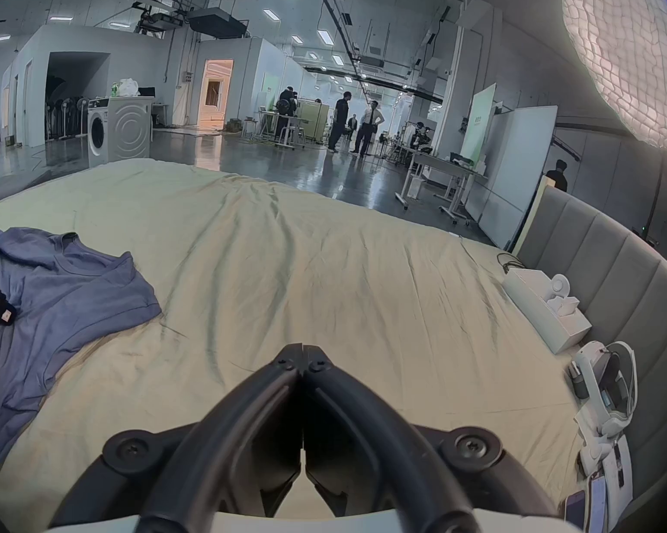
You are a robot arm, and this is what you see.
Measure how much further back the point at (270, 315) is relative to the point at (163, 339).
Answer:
Approximately 9.8 cm.
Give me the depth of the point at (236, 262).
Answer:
It's roughly 43.8 cm from the lens.
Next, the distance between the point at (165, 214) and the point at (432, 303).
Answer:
It's about 66.1 cm.
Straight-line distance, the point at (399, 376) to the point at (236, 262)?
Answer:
34.0 cm
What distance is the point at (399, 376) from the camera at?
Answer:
Depth: 32.4 cm.
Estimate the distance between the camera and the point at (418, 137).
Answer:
Looks like 560.6 cm.
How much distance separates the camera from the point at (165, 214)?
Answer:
Roughly 51.1 cm.
